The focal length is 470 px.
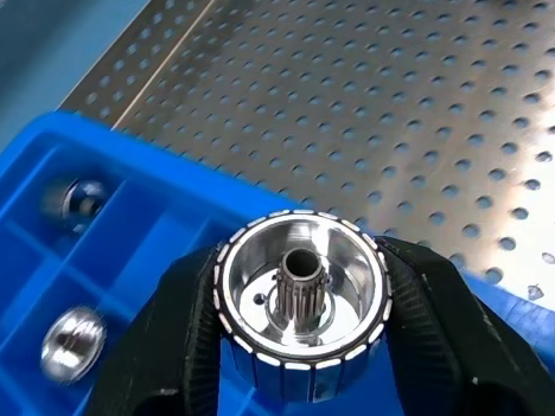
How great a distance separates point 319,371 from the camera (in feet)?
0.280

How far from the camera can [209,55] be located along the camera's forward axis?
0.330m

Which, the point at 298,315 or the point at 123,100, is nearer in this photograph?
the point at 298,315

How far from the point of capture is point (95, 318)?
215 millimetres

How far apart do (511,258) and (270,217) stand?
0.465 ft

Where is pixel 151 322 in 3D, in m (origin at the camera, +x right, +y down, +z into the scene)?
(-0.020, 0.018, 0.073)

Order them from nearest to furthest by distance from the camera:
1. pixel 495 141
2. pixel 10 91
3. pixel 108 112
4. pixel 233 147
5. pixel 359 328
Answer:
pixel 359 328
pixel 495 141
pixel 233 147
pixel 108 112
pixel 10 91

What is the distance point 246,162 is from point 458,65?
12.8 centimetres

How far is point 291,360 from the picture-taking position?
0.279ft

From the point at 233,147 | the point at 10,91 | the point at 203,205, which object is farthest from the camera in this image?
the point at 10,91

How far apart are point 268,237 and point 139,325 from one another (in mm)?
36

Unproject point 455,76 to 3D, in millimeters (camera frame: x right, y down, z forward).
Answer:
(95, -70, 252)

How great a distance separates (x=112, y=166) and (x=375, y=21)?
18.3 cm

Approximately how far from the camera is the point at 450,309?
0.244ft

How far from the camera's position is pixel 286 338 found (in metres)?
0.092

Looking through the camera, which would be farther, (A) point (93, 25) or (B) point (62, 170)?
(A) point (93, 25)

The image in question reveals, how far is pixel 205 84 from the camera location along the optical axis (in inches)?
12.40

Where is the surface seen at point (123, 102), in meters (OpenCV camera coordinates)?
(-0.111, -0.076, 0.328)

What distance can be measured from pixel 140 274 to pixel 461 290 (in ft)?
0.623

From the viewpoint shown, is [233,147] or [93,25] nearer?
[233,147]

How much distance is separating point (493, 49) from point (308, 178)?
12.1cm

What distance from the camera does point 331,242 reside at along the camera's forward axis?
100 millimetres

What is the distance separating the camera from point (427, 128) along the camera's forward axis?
0.797ft
